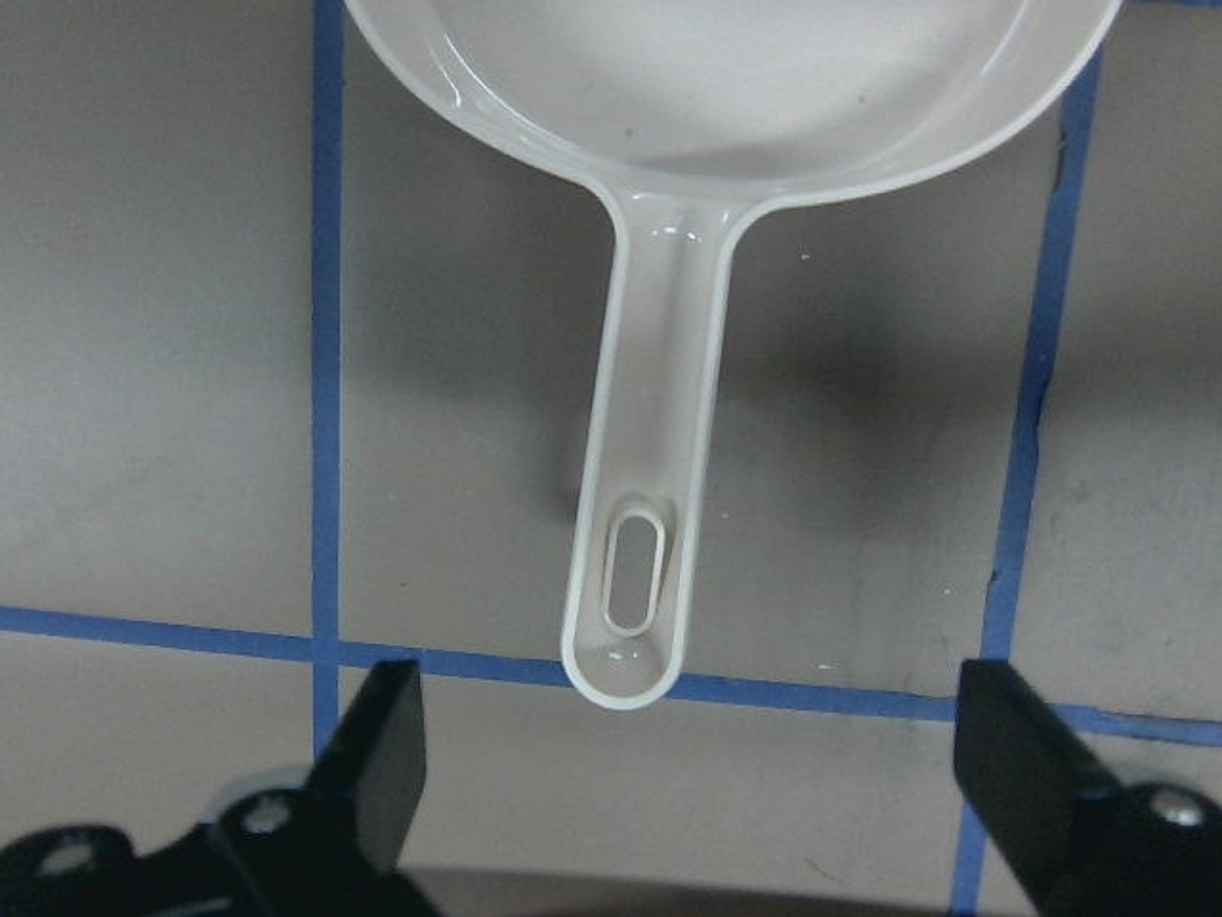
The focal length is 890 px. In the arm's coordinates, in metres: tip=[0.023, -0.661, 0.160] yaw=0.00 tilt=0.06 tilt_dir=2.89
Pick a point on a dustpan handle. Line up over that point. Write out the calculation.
Dustpan handle: pixel (642, 495)
Going straight down, the gripper lands at: (693, 556)
Gap right in the image ≈ -0.014 m
Gap up in the image ≈ 0.013 m
Image right, in the arm's axes = (cos(yaw), sin(yaw)) = (cos(0.00), sin(0.00)) = (1.000, 0.000)
Image up, in the arm's axes = (-sin(yaw), cos(yaw)) = (0.000, 1.000)
Move = gap right · image right + gap up · image up = -0.014 · (1.000, 0.000) + 0.013 · (0.000, 1.000) = (-0.014, 0.013) m
New position = tip + move = (0.023, -0.661) + (-0.014, 0.013) = (0.009, -0.648) m
Length of the move = √((-0.014)² + 0.013²) = 0.019 m
Lined up before moving (within 0.02 m)? 0.019 < 0.02, so yes
